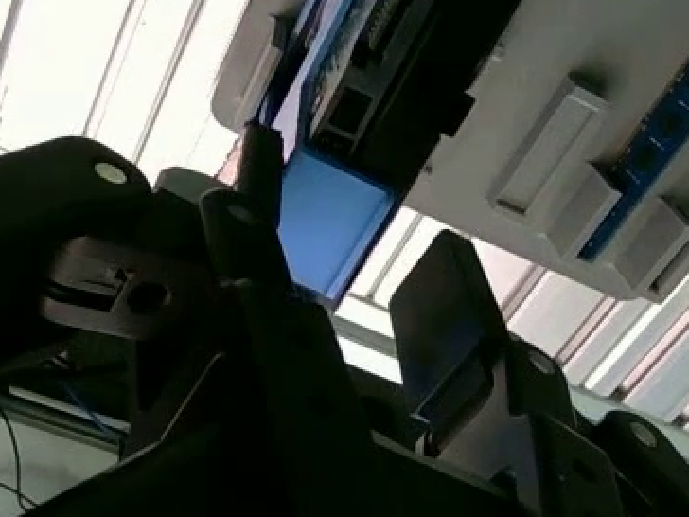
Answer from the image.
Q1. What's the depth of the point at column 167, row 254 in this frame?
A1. 4.1 in

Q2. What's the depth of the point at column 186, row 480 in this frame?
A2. 2.9 in

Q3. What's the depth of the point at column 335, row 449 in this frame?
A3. 2.9 in

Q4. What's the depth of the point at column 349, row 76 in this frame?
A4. 5.3 in

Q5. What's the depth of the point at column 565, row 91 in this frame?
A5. 11.2 in

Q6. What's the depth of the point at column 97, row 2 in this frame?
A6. 10.6 in

